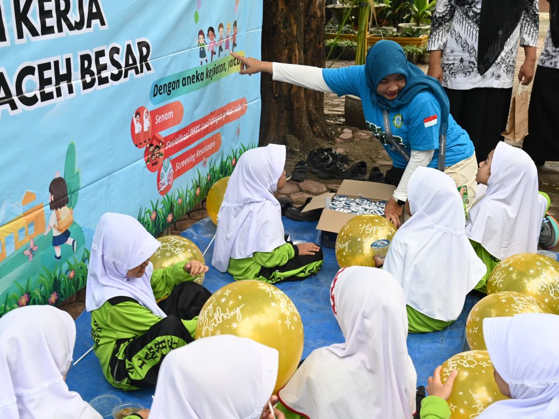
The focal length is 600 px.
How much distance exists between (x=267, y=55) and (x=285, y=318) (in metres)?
4.27

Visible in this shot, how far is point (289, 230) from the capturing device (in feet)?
15.9

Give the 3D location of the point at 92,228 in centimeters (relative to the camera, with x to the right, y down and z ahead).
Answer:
(-117, 12, 372)

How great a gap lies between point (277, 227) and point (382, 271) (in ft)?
5.14

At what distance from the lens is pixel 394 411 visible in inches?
93.0

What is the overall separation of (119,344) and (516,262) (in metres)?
2.21

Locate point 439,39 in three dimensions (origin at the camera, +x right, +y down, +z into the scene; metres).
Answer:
(1.40, -1.49, 5.26)

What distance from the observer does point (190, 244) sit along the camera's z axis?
366 cm

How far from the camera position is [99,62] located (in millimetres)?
3497

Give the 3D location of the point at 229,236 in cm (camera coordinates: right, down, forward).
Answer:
(-33, 18, 396)

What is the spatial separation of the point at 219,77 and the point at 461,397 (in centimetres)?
334

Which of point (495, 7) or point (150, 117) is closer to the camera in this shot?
point (150, 117)

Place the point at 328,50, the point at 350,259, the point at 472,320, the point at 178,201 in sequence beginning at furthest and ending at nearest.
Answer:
the point at 328,50
the point at 178,201
the point at 350,259
the point at 472,320

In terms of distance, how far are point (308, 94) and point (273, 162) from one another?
3.14 metres

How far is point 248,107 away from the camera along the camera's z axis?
560 cm

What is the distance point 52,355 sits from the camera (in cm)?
215

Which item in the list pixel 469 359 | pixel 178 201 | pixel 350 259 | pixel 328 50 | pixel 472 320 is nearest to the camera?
pixel 469 359

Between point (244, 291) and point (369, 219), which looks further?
point (369, 219)

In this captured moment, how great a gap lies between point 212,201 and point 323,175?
5.92ft

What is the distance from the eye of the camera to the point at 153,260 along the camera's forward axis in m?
3.48

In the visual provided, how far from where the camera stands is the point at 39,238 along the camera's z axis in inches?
130

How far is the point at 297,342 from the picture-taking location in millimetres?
2715

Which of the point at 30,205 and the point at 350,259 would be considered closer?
the point at 30,205
